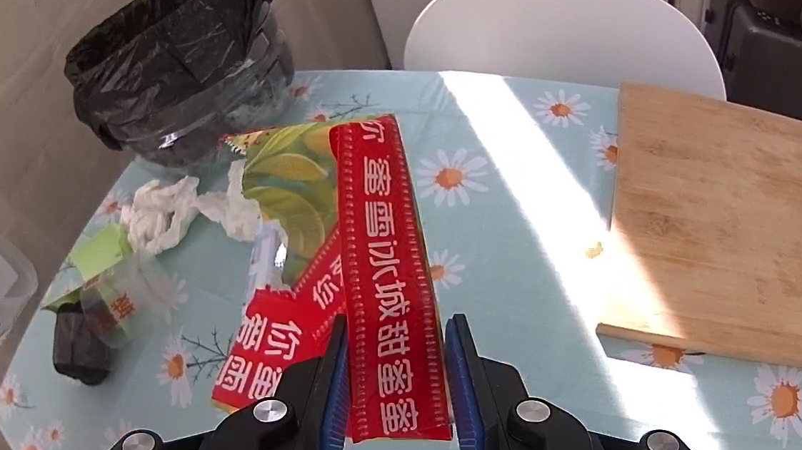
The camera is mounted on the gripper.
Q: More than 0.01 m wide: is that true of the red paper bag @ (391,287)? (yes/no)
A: Yes.
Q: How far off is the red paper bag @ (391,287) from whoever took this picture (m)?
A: 0.119 m.
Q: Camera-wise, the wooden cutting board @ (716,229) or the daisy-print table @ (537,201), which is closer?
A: The wooden cutting board.
